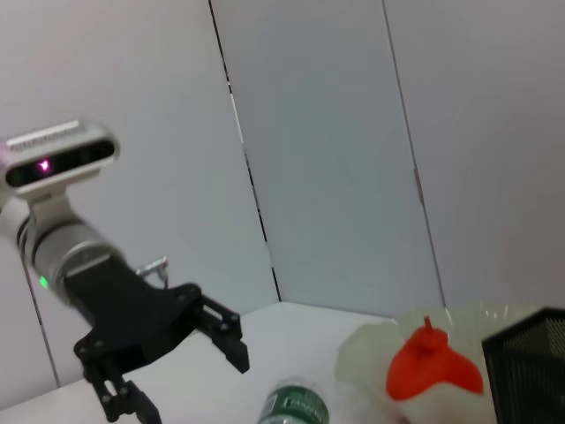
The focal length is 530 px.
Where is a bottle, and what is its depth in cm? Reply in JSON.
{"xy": [297, 405], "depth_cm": 43.1}
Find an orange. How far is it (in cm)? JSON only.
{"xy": [433, 366], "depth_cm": 46.5}
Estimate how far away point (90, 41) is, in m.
0.875
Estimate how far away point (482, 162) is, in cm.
59.3
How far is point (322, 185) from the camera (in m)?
0.838
